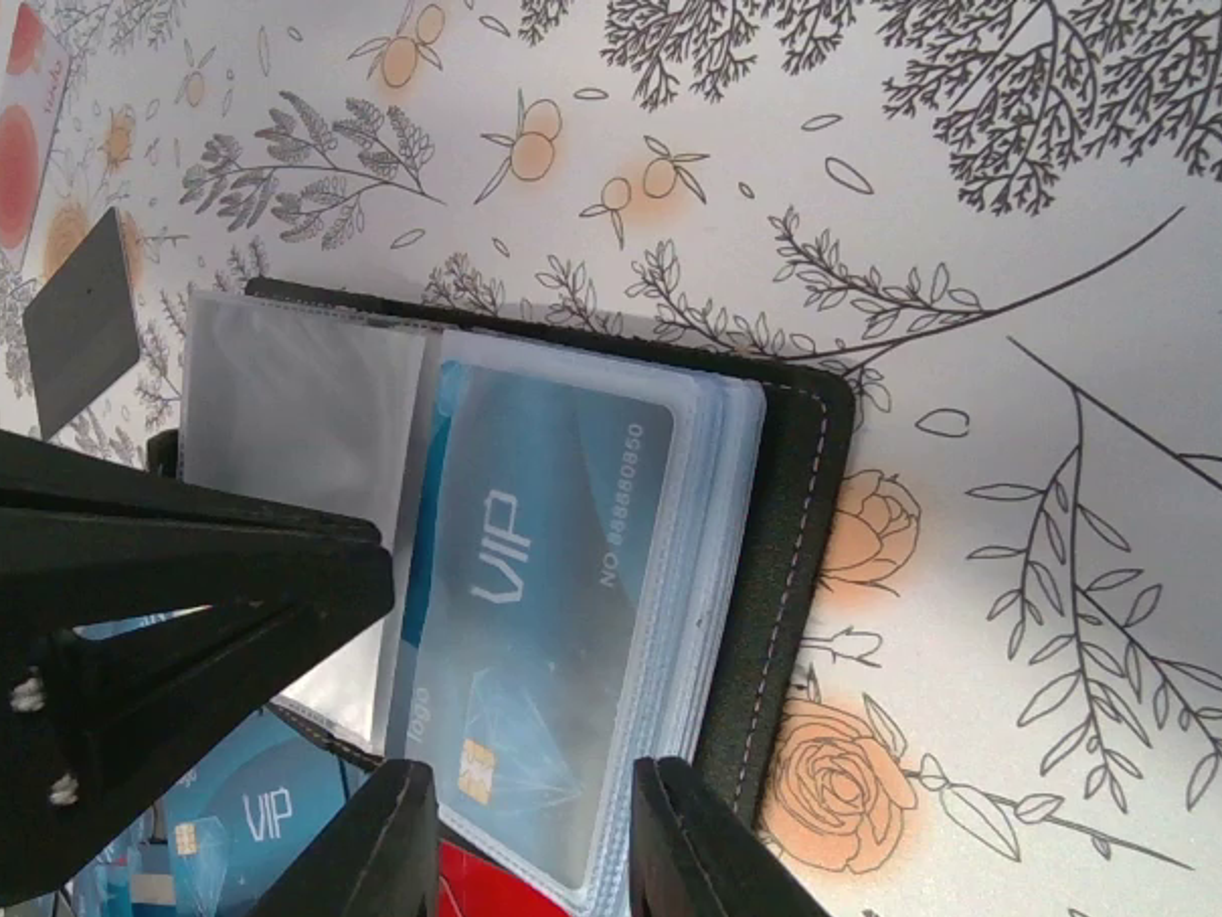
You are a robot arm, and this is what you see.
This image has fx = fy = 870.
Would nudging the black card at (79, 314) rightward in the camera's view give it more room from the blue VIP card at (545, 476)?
No.

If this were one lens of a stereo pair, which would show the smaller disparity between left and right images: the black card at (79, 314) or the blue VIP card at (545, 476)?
The black card.

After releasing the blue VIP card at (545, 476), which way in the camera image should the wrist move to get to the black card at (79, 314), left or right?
Left.

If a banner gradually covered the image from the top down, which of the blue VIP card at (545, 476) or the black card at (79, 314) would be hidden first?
The black card.

